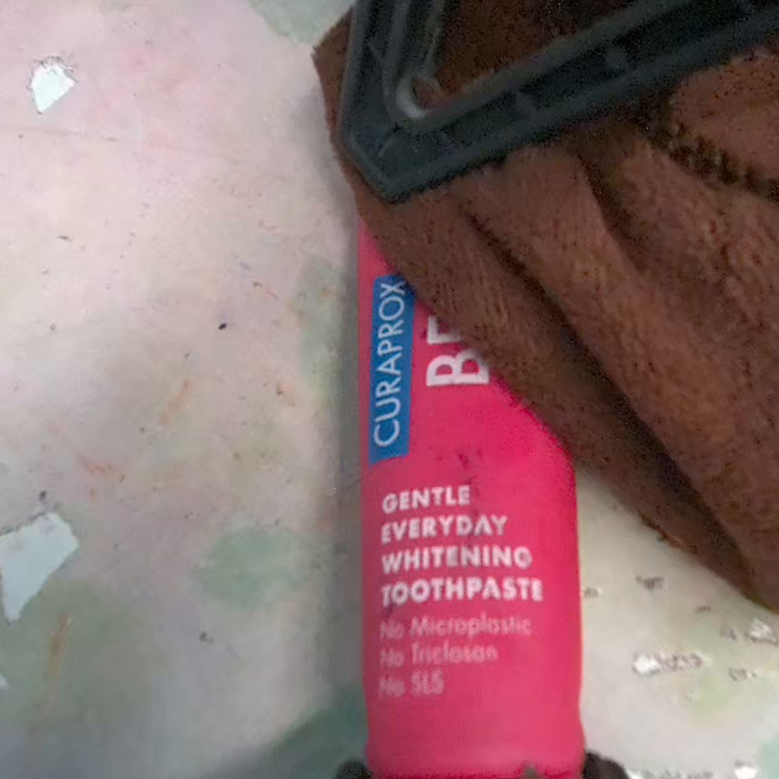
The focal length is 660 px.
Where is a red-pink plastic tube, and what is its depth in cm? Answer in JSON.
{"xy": [468, 482], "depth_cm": 9.0}
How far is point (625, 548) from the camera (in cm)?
11.1
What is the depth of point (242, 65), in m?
0.138
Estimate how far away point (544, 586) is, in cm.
8.9
